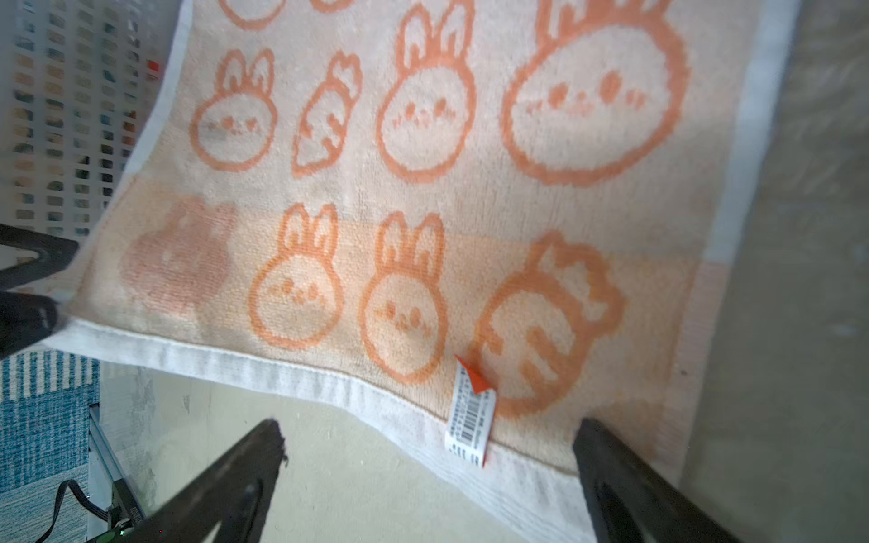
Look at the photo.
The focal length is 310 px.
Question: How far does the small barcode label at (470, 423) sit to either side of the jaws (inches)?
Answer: right 0.7 inches

